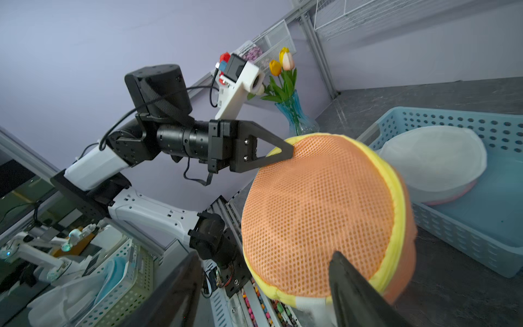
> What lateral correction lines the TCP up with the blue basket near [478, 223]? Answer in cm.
Right 34.0 centimetres
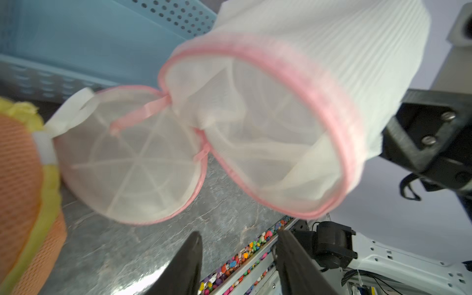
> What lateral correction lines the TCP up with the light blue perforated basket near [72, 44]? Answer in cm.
Left 22.6 centimetres
